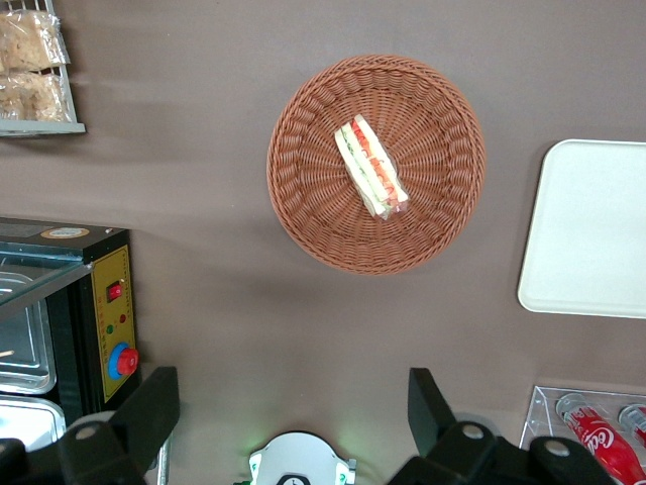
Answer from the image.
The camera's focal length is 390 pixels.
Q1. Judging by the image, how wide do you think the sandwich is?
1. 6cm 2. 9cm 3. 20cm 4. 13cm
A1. 1. 6cm

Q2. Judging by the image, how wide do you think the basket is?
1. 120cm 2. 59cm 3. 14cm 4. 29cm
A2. 4. 29cm

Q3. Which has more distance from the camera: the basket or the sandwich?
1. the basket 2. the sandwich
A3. 1. the basket

